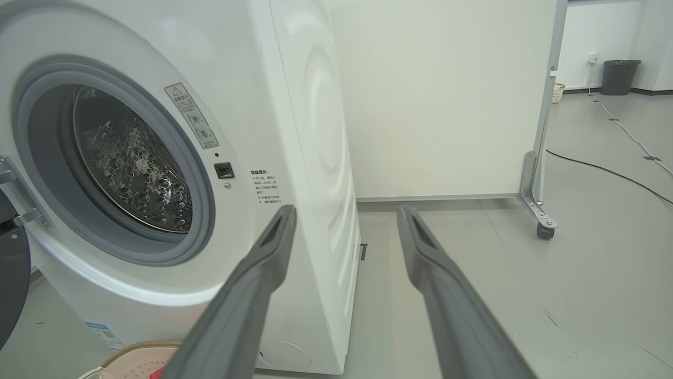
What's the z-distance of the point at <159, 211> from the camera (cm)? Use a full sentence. The range from the camera to the point at <159, 211> is 59.9 centimetres.
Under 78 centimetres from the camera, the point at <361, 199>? No
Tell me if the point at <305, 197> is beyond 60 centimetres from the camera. No
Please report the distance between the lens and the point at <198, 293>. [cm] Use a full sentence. The point at <198, 293> lies at roughly 45.6 centimetres from the camera.
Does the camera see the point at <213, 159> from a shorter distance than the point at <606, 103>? Yes
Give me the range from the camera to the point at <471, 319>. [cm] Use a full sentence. The depth of the point at <471, 319> is 6.2 centimetres.
